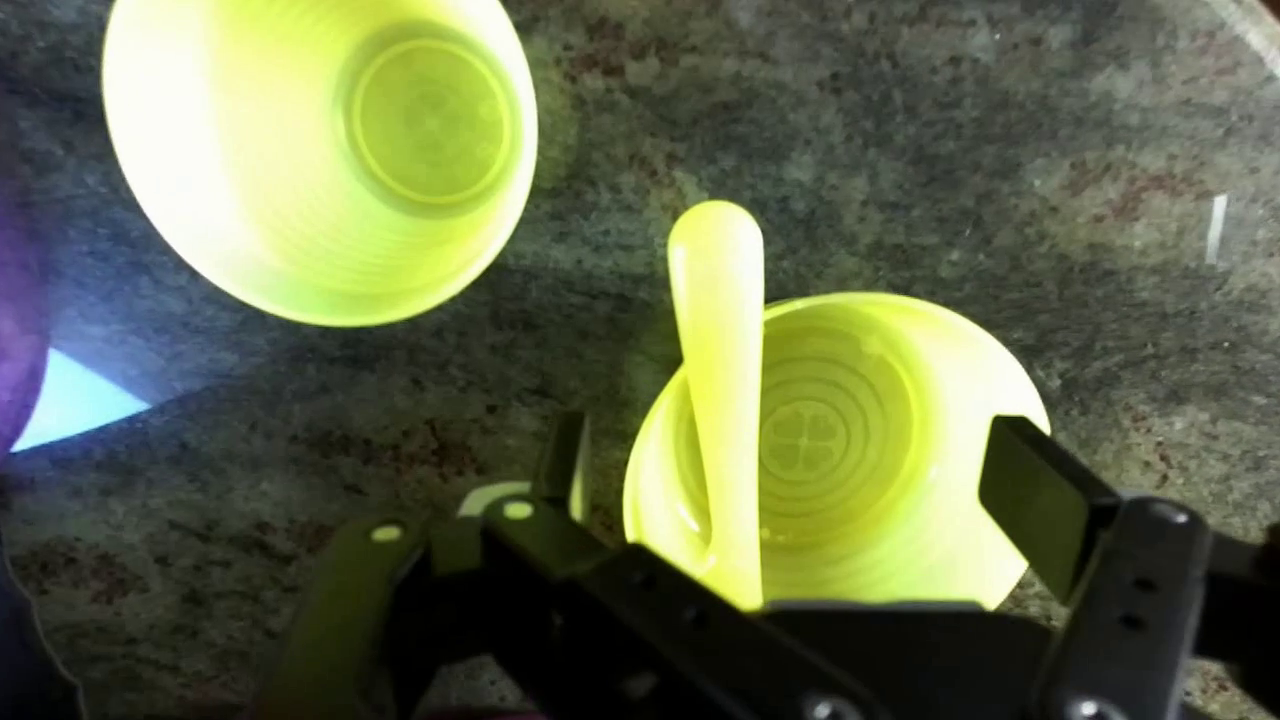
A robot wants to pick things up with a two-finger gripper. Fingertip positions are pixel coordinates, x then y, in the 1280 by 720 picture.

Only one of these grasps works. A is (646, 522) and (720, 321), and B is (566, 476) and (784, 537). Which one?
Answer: B

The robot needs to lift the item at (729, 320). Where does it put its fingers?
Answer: [[591, 387], [778, 377]]

